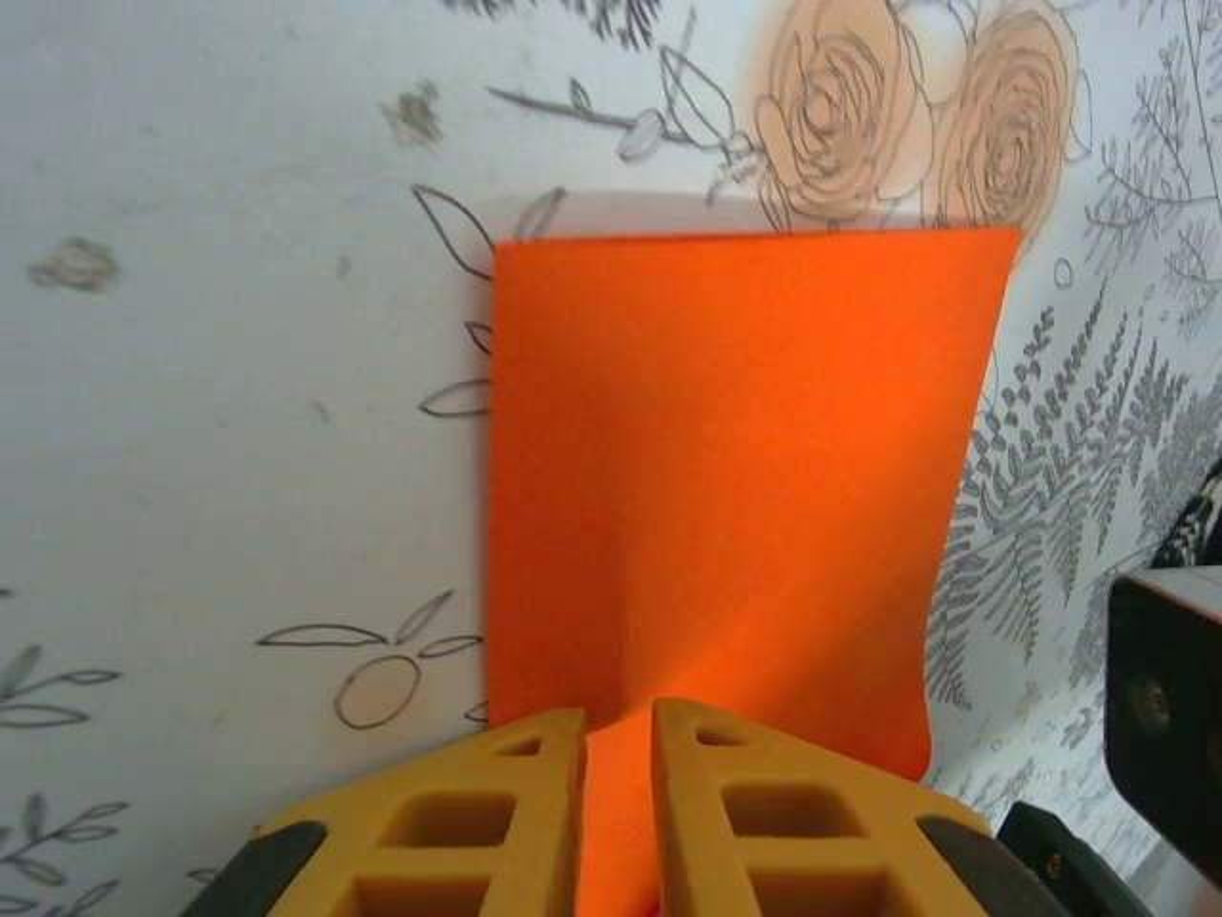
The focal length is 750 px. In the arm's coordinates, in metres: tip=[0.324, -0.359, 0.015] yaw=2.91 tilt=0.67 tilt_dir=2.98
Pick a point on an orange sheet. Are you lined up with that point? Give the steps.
Orange sheet: pixel (732, 419)
Where the gripper would land, going straight down: (605, 727)
Offset right in the picture: about 0.019 m
Offset up in the picture: about 0.037 m
Picture right, in the arm's axes = (cos(yaw), sin(yaw)) = (cos(2.91), sin(2.91)) = (-0.973, 0.230)
Picture up, in the arm's axes = (-sin(yaw), cos(yaw)) = (-0.230, -0.973)
Move = offset right * picture right + offset up * picture up = 0.019 * (-0.973, 0.230) + 0.037 * (-0.230, -0.973) = (-0.027, -0.032) m
Target = tip + move = (0.324, -0.359) + (-0.027, -0.032) = (0.297, -0.391) m
Length of the move = sqrt((-0.027)^2 + (-0.032)^2) = 0.042 m
Lined up (within 0.02 m)? 0.042 >= 0.02, so no
